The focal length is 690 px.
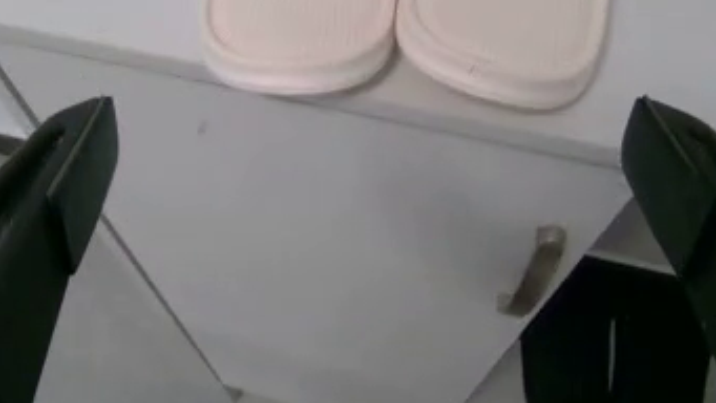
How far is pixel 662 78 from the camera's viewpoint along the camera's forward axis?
28.5 cm

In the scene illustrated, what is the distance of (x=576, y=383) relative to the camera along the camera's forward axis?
0.637 meters

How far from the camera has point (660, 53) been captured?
293 mm

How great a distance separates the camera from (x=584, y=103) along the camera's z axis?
27.8 centimetres

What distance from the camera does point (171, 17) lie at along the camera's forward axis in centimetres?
29.1
